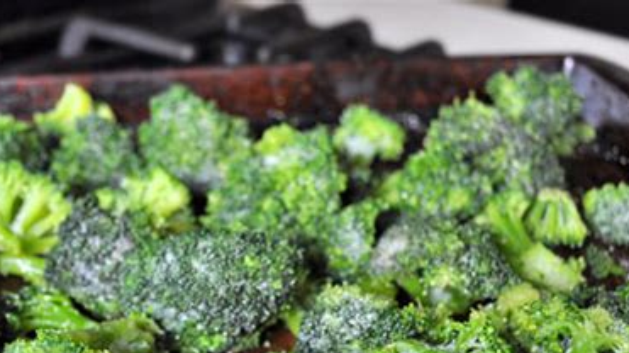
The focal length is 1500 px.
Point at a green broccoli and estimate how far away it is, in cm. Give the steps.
Position in the image: (204, 285)
Edge pixels: (56, 285), (300, 277)
Size in the image = √((300 - 56)² + (285 - 277)²) = 244 px
Physical size ≈ 8.0 cm
Distance from the camera = focal length · physical size / size in the image = 1500 · 8.0 / 244 = 49.2 cm
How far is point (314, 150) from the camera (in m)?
0.552
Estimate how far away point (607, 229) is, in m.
0.563
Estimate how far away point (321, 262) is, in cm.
53.2
